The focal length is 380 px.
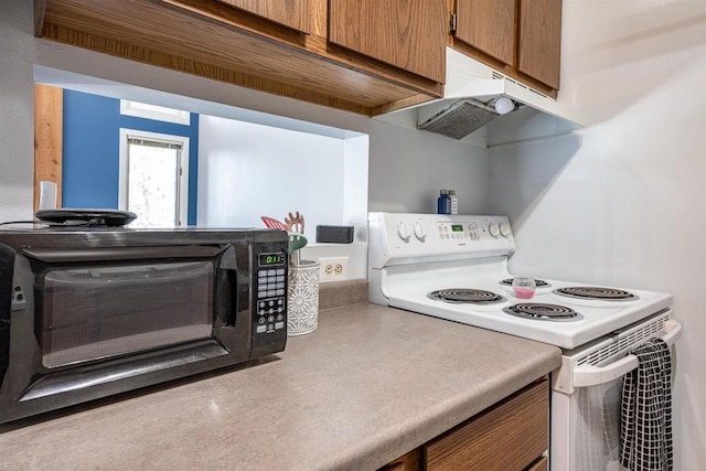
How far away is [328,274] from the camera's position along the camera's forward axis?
1.32 metres

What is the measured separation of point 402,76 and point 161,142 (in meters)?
3.59

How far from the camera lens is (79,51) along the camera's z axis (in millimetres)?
845

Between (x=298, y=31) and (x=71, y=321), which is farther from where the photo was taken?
(x=298, y=31)

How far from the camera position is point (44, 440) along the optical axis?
0.50 meters

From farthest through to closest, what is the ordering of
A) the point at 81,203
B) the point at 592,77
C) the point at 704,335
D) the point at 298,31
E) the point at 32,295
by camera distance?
the point at 81,203 > the point at 592,77 > the point at 704,335 > the point at 298,31 > the point at 32,295

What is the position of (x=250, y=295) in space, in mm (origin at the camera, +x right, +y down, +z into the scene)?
(-202, 118, 757)

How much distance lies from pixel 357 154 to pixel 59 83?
2.95 ft

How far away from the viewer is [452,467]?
2.18ft

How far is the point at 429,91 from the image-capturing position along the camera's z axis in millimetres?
1112

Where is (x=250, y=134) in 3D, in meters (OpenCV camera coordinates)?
(-0.85, -0.85, 3.19)

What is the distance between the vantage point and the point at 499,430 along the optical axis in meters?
0.75

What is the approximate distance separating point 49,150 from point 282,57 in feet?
10.4

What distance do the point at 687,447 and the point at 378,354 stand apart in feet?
4.42

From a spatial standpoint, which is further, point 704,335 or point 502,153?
point 502,153

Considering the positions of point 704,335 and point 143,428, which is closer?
point 143,428

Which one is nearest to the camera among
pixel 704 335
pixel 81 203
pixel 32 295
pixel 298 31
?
pixel 32 295

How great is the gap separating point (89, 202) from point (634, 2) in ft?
13.1

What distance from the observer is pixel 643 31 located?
4.88ft

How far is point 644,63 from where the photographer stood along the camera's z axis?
1481mm

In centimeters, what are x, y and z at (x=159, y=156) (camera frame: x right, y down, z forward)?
(-198, -81, 392)

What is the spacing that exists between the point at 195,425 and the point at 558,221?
1.69 meters

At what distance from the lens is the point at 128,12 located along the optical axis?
2.37ft
